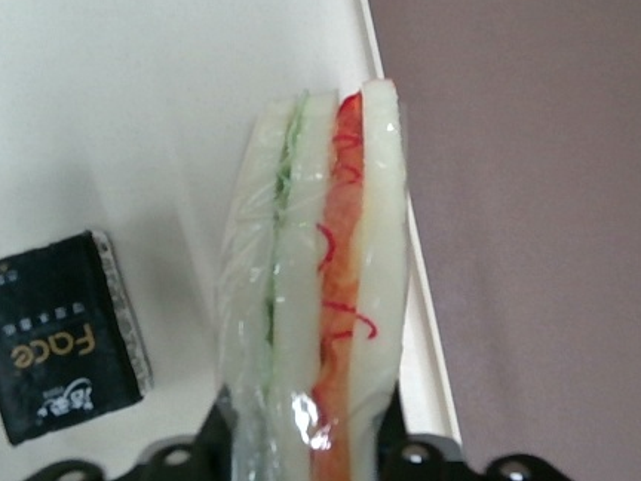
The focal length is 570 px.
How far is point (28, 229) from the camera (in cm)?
25.3
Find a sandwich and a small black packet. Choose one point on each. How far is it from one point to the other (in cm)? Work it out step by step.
Sandwich: pixel (315, 340), depth ≈ 13.3 cm
Small black packet: pixel (55, 334), depth ≈ 22.2 cm
Difference across the image ≈ 10.9 cm
Depth difference = 22.2 − 13.3 = 8.9 cm
Distance = √(difference across the image² + depth difference²) = √(10.9² + 8.9²) = 14.1 cm
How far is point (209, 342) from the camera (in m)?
0.254
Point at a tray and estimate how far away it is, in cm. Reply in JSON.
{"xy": [92, 73], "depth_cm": 26.0}
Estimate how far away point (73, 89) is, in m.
0.259
